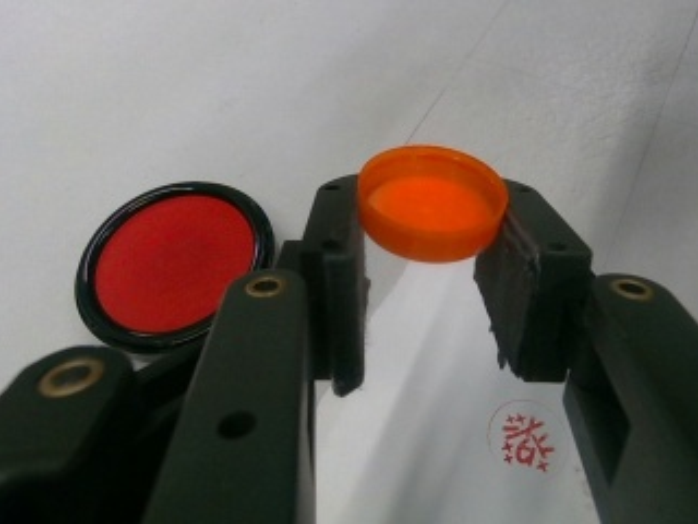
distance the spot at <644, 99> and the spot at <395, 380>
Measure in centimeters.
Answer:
17.3 centimeters
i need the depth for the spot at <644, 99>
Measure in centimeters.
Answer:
20.5 centimeters
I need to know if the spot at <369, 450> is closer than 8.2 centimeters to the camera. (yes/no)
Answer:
no
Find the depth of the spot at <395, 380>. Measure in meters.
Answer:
0.152 meters
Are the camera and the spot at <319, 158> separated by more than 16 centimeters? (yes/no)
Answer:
yes
